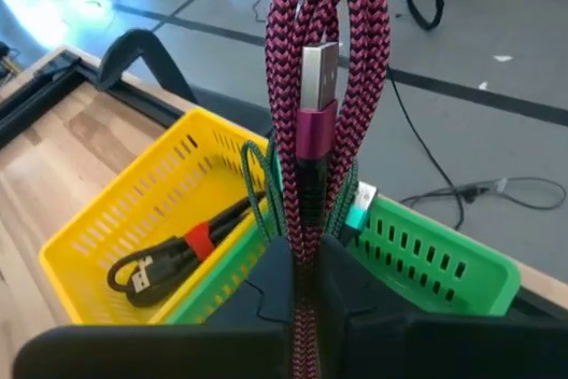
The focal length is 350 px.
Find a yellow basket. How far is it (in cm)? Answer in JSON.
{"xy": [181, 183], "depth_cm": 28.0}
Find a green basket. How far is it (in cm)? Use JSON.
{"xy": [449, 274], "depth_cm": 16.8}
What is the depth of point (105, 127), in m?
0.400
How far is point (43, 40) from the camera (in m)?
3.182
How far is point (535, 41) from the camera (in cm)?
136.1
